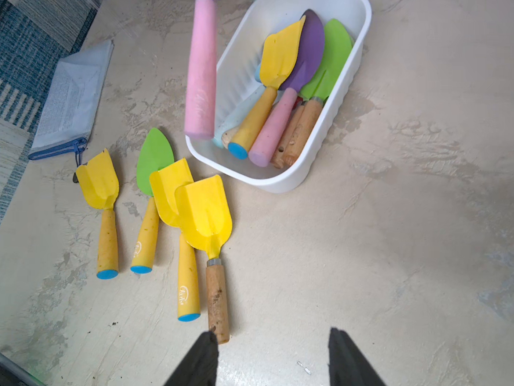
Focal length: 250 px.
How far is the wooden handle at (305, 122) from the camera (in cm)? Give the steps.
Actual span ≈ 8.8 cm
Edge pixels: (287, 164), (317, 98)
Span in the image = sqrt((317 - 287)^2 + (164 - 98)^2) = 72 px
Distance = focal length * actual span / span in the image = 250 * 8.8 / 72 = 30.6 cm
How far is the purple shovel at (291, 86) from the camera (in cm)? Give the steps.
Actual span ≈ 20.2 cm
Edge pixels: (260, 166), (319, 19)
Span in the image = sqrt((319 - 260)^2 + (166 - 19)^2) = 158 px
Distance = focal length * actual span / span in the image = 250 * 20.2 / 158 = 32.0 cm
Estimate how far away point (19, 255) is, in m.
0.45
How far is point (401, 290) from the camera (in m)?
0.25
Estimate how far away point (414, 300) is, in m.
0.25
